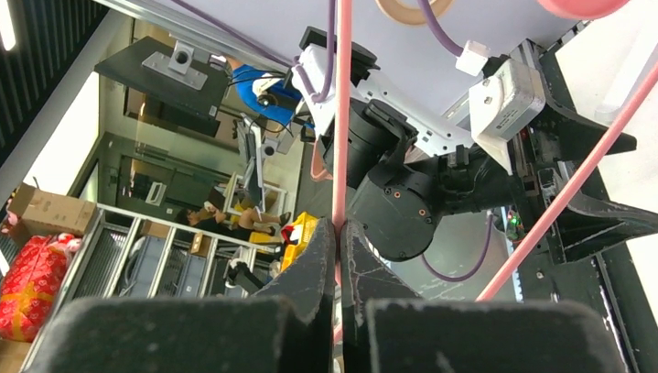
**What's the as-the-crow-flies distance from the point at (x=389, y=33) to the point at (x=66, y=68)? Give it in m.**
4.58 meters

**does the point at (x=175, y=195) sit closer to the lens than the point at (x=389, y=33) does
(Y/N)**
N

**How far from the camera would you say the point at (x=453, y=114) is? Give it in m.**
0.87 meters

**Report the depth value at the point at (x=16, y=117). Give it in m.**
3.71 meters

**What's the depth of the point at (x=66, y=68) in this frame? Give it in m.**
4.20 meters

